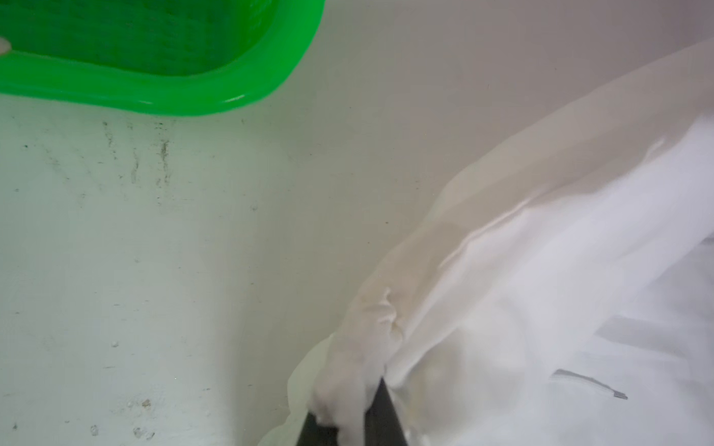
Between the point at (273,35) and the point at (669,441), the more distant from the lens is the point at (669,441).
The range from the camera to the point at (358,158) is 24.5 centimetres.
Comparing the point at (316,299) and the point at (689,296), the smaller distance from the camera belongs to the point at (316,299).
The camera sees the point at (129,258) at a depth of 20.3 centimetres.
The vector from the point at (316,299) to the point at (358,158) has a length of 9.7 centimetres.
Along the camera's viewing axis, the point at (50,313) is 19.3 centimetres out.
